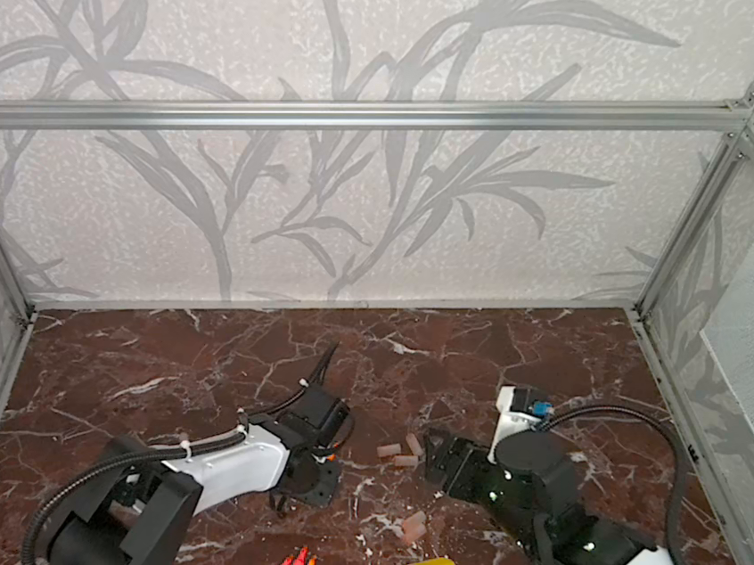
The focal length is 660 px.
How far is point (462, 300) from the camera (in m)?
1.29
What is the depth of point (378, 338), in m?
1.19
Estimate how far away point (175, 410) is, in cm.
109.3
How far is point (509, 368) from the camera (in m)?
1.15
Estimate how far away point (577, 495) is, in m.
0.62
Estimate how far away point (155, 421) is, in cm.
107.7
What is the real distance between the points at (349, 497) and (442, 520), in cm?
14.0
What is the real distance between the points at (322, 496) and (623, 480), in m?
0.48
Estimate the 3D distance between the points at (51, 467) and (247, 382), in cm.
34.0
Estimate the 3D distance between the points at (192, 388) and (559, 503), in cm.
67.7
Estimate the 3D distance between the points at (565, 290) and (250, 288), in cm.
60.8
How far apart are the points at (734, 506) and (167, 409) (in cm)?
91.9
